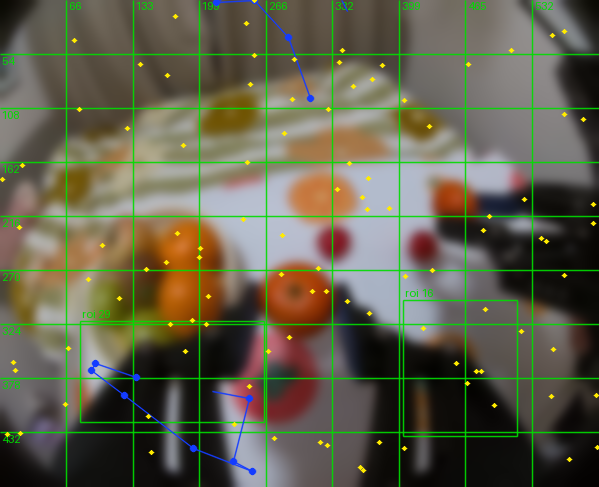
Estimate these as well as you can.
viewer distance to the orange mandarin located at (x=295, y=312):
9.7 cm
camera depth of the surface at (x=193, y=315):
14.1 cm
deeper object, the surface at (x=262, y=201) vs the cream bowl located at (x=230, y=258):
the surface at (x=262, y=201)
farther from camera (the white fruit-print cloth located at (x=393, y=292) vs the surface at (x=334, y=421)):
the white fruit-print cloth located at (x=393, y=292)
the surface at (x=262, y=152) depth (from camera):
62.0 cm
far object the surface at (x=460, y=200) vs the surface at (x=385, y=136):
the surface at (x=385, y=136)
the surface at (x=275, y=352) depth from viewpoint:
17.7 cm
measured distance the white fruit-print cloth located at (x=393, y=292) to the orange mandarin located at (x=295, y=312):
14.0 cm
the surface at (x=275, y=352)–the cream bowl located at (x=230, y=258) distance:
9.1 cm
